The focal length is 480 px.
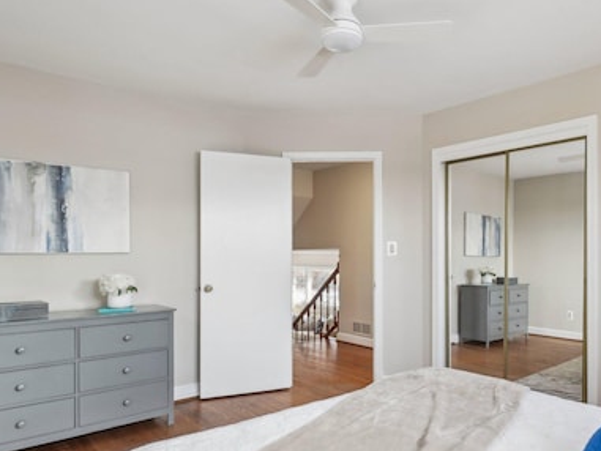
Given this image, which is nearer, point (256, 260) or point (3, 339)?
point (3, 339)

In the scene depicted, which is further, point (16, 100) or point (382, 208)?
point (382, 208)

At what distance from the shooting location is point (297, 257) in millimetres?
7959

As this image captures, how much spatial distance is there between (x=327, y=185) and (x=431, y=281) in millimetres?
3057

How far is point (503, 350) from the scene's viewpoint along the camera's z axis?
3704mm

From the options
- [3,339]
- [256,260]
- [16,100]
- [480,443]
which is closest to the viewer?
[480,443]

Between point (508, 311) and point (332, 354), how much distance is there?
8.46 ft

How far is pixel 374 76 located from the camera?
3.49 metres

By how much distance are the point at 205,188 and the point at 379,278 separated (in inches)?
66.1

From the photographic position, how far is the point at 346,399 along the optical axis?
1.87m

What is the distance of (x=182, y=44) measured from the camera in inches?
124

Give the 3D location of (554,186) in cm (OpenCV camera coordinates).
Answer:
(191, -29, 344)

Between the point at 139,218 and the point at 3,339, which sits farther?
the point at 139,218

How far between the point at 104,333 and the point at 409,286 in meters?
2.48

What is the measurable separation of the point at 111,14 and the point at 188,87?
1093 mm

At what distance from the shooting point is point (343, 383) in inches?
173

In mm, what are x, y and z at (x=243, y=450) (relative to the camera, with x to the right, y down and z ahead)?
(-171, 691, 1438)

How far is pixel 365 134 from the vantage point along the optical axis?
4346 mm

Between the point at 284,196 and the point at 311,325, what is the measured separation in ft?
11.4

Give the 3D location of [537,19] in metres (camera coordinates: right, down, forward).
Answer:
(1.30, -1.12, 2.60)

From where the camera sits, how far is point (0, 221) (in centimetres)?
341

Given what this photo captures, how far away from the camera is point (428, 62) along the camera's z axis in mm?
3221

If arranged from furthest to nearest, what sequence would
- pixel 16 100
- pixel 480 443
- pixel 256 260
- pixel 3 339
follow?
pixel 256 260 > pixel 16 100 > pixel 3 339 > pixel 480 443
